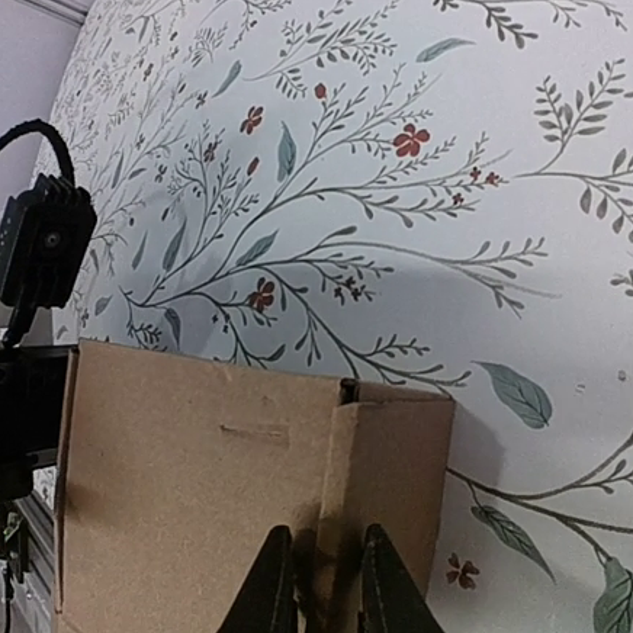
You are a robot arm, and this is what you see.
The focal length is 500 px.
The cardboard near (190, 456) sits 0.039 metres from the gripper's fingertips.
The sideways and vertical offset from the gripper's axis to the floral cloth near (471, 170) is 0.047 metres right and 0.059 metres up.
Along where the gripper points, the separation between its tips and the floral cloth is 0.089 metres.
